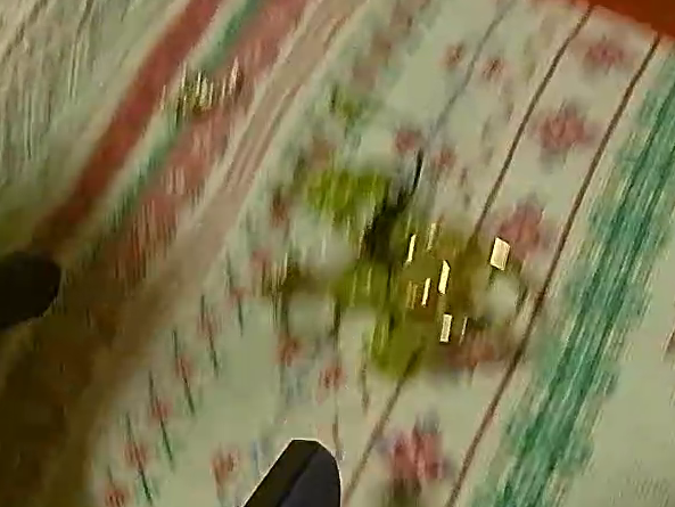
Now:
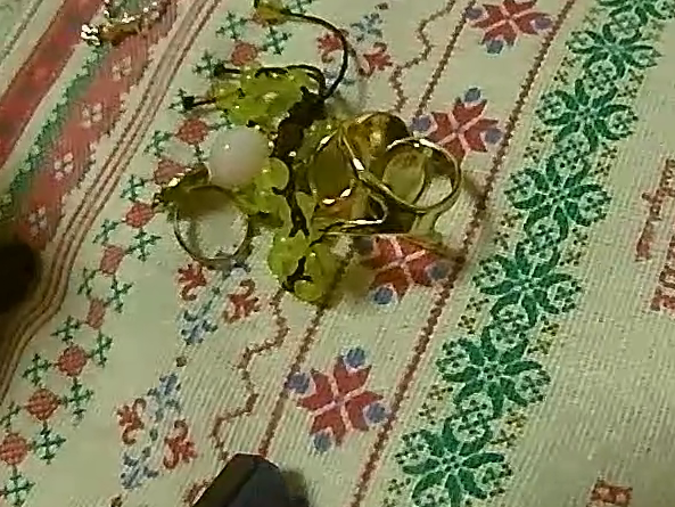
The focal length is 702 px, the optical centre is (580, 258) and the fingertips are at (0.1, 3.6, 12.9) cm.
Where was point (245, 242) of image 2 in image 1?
[334, 325]
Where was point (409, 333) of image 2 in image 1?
[476, 408]
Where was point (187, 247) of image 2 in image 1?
[281, 326]
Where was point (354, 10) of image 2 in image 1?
[423, 111]
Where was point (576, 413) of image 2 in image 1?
[614, 482]
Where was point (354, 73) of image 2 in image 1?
[426, 174]
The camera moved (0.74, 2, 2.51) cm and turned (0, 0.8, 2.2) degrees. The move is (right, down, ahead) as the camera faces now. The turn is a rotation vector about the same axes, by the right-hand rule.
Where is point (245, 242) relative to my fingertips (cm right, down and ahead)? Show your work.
Match in image 1: (334, 325)
Lens distortion: large, but it has little effect on this depth
Corrected for the turn = (334, 325) rotated by (0, -0.8, -2.2) degrees = (326, 335)
Parallax in y = 335 - 242 = 93 px
Pixels from centre = 335 - 258 = 77 px
Depth = (focal length * move down - pixels from centre * move ahead) / parallax = (702 * 2 - 77 * 2.51) / 93 = (1404 - 193.27) / 93 = 1210.73 / 93 = 13.0 cm
Right of the camera: about -6.8 cm
Down from the camera: about -0.3 cm
Offset = (right, down, depth) - fingertips = (-6.8, -0.3, 13.0) - (0.1, 3.6, 12.9) = (-6.9, -3.9, 0.1) cm
Would the fingertips close on that exact spot? no
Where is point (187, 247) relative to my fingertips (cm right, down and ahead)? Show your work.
Match in image 1: (281, 326)
Lens distortion: too large to triangulate
Depth by eye: about 12.1 cm
Right of the camera: about -7.6 cm
Down from the camera: about -0.2 cm
Offset = (right, down, depth) - fingertips = (-7.6, -0.2, 12.1) - (0.1, 3.6, 12.9) = (-7.7, -3.8, -0.8) cm
Would the fingertips close on that exact spot? no
